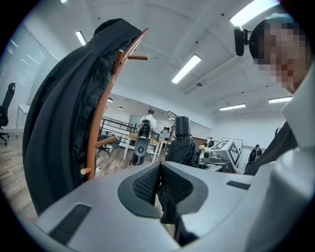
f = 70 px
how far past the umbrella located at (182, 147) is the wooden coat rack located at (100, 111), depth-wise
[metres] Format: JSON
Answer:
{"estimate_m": 0.08}
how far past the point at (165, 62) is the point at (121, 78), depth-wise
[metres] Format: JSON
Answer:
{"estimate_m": 1.09}
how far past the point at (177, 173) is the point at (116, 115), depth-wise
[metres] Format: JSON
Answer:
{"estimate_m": 3.94}
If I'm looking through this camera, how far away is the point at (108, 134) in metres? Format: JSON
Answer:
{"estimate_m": 2.33}
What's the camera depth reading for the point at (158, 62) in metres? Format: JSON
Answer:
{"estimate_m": 2.19}
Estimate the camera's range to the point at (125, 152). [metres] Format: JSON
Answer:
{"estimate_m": 2.11}
